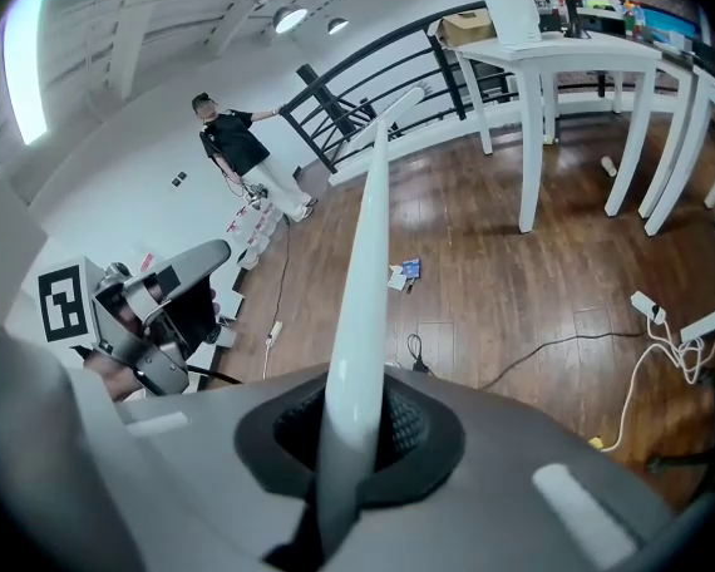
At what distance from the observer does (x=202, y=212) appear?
6.076 feet

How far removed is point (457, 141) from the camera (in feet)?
4.021

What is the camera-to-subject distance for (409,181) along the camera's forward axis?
1333 millimetres

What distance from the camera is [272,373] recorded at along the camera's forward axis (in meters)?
1.262

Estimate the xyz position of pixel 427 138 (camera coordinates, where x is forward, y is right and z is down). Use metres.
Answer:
(1.345, 0.629, -1.311)

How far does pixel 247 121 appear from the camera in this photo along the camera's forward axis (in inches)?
51.15

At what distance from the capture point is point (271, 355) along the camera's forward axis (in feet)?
4.431

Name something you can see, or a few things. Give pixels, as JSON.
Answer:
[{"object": "white broom handle", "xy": [364, 266]}]

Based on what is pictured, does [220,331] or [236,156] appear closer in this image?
[236,156]

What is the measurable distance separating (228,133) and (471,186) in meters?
2.050

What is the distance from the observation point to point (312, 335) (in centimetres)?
120.6

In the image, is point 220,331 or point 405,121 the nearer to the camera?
point 220,331

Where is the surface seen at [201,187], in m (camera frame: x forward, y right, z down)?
(1.818, -2.012, -1.214)

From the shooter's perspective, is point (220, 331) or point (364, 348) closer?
point (364, 348)

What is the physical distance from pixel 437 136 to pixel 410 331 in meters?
1.657

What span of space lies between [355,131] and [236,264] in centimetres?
210.6

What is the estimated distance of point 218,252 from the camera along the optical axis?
0.165m

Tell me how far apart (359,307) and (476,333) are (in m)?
0.805
